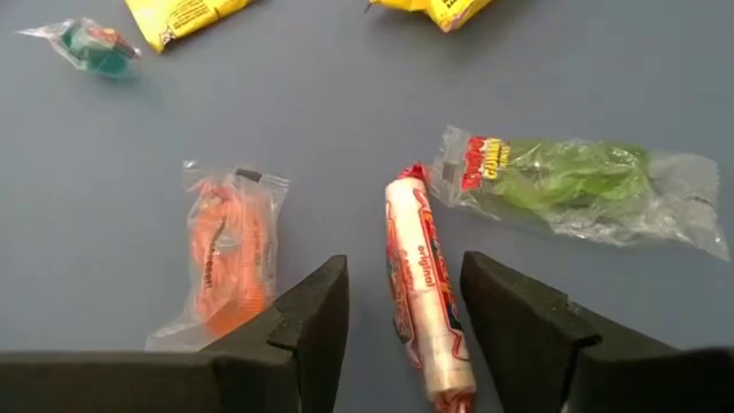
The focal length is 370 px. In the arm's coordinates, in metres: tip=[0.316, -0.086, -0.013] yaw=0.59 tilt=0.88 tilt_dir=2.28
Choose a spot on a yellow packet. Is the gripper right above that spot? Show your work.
Yellow packet: pixel (169, 18)
Going straight down, the gripper lands at: (404, 275)
Gap right in the picture ≈ -0.118 m
Gap up in the picture ≈ 0.149 m
Picture right, in the arm's axes = (cos(yaw), sin(yaw)) = (cos(0.59), sin(0.59)) = (0.831, 0.556)
Picture up, in the arm's axes = (-sin(yaw), cos(yaw)) = (-0.556, 0.831)
Move = gap right · picture right + gap up · picture up = -0.118 · (0.831, 0.556) + 0.149 · (-0.556, 0.831) = (-0.181, 0.058) m
Goal = tip + move = (0.316, -0.086) + (-0.181, 0.058) = (0.135, -0.028) m
Distance to move = √((-0.181)² + 0.058²) = 0.190 m
Lined up (within 0.02 m)? 0.190 ≥ 0.02, so no
